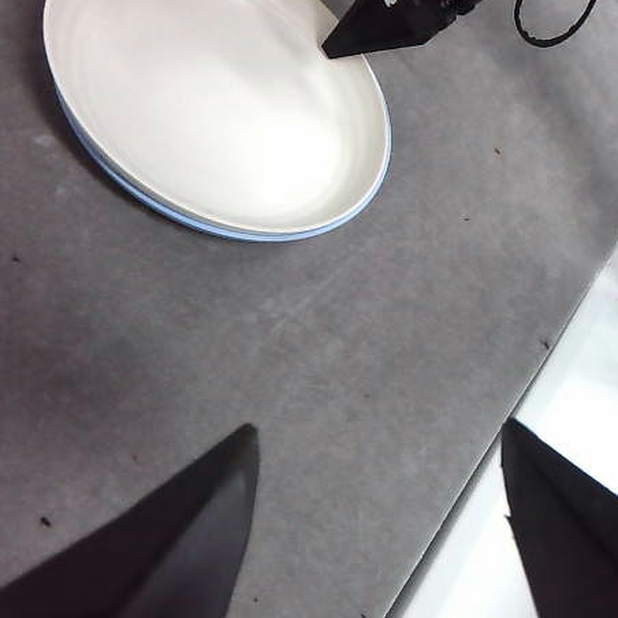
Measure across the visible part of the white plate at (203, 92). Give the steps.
Real size ≈ 20.1 cm
Edge pixels: (62, 100), (383, 100)
Apparent size = 383 − 62 = 321 px
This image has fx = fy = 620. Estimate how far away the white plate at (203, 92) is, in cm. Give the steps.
Distance = focal length × real size ÷ apparent size = 620 × 20.1 ÷ 321 = 38.8 cm
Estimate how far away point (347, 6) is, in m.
0.480
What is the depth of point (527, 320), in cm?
44.3
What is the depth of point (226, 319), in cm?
33.7
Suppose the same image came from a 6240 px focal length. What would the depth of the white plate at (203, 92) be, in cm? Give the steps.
Distance = focal length × real size ÷ apparent size = 6240 × 20.1 ÷ 321 = 390.7 cm
